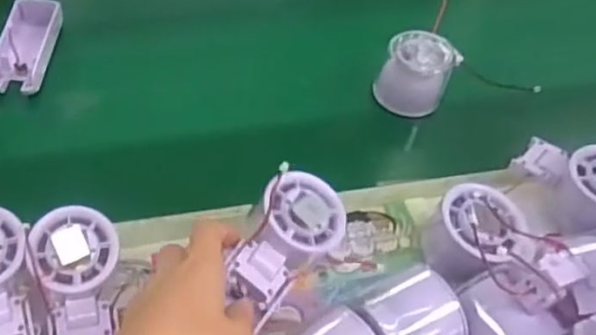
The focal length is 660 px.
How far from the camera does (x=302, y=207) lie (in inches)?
17.73

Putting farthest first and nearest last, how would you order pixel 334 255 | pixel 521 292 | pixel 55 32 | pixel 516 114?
pixel 516 114
pixel 55 32
pixel 334 255
pixel 521 292

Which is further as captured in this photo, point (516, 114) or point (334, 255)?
point (516, 114)

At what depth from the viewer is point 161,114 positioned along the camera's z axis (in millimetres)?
586

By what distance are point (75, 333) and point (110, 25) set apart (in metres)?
0.332

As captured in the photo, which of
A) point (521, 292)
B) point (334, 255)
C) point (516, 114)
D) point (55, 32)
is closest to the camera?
point (521, 292)

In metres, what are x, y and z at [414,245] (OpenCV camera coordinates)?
(0.083, 0.057, 0.514)

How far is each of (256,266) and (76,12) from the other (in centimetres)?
34.7

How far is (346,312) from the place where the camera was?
1.396 feet

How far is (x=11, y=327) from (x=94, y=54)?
11.54 inches

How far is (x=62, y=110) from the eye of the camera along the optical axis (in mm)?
571

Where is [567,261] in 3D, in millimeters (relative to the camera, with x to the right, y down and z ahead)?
(159, 56, 437)

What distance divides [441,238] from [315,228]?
9.7 centimetres

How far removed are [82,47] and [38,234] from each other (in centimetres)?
25.8

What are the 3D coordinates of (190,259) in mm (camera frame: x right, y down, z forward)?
(-62, 53, 375)

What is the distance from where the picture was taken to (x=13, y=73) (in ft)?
1.854

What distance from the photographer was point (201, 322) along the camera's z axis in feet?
1.115

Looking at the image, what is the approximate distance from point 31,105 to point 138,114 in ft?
0.320

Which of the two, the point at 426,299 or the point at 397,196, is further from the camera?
the point at 397,196

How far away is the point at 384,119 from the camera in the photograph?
24.93 inches

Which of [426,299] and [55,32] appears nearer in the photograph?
[426,299]

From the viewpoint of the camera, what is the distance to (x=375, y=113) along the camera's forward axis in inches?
24.83

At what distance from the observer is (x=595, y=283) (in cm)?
43.9
